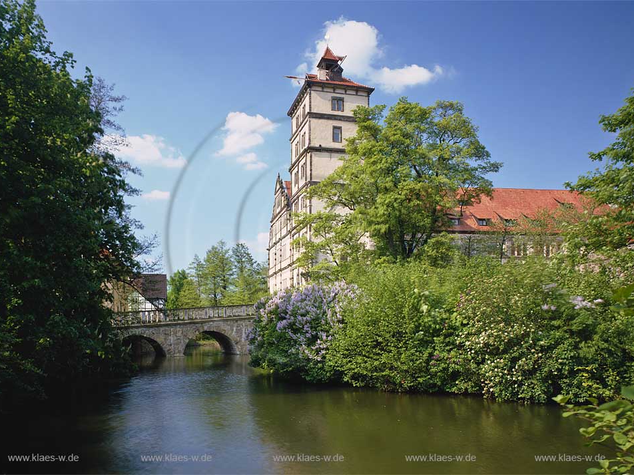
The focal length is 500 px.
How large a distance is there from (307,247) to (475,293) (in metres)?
17.1

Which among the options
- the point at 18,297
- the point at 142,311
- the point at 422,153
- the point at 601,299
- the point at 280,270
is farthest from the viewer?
the point at 280,270

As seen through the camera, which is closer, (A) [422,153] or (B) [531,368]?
(B) [531,368]

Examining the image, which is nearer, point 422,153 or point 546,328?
point 546,328

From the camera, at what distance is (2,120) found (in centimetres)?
1262

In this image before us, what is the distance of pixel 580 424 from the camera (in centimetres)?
1431

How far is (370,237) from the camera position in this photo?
2932 cm

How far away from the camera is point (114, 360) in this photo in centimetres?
2132

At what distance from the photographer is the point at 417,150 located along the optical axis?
1090 inches

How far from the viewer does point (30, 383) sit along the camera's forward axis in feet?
50.6

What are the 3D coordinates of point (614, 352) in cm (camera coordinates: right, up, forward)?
(965, -375, 1632)

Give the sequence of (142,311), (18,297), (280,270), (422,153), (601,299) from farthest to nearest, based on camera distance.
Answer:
1. (280,270)
2. (142,311)
3. (422,153)
4. (601,299)
5. (18,297)

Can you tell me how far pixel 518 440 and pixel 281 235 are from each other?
43.0 metres

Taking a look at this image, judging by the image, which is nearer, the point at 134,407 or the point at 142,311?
the point at 134,407

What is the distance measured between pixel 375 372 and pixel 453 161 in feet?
44.7

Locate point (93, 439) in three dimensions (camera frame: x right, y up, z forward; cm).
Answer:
(-574, -519, 1275)

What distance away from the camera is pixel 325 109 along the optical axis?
40980 millimetres

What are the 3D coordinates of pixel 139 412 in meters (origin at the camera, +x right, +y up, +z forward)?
(-5.88, -5.81, 16.46)

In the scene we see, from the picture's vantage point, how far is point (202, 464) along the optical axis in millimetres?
10643

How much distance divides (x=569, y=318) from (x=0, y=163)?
1787 centimetres

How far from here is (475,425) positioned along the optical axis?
14079 mm

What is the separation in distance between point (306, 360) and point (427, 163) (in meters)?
13.2

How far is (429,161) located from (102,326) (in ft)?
61.6
